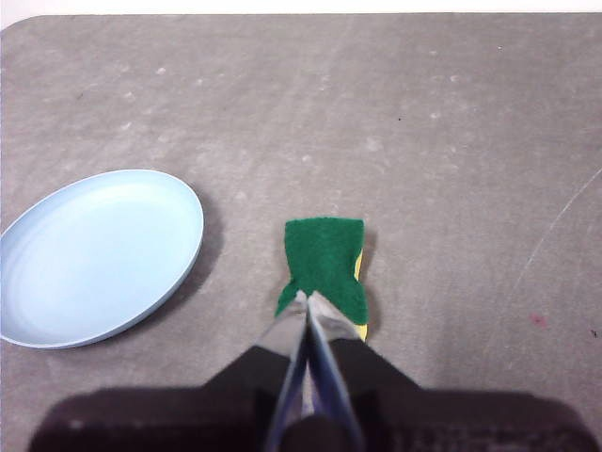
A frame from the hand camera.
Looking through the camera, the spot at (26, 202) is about 47.3 centimeters away.
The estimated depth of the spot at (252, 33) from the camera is 69.9 centimeters.
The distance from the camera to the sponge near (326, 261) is 33.1 centimeters.
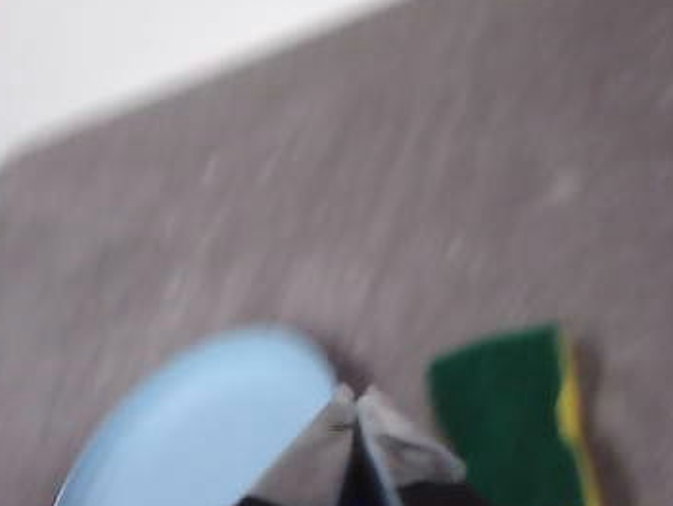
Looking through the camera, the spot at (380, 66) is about 73.0 centimeters away.
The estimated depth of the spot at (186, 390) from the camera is 55.3 centimeters.
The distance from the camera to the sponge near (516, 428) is 37.3 centimeters.
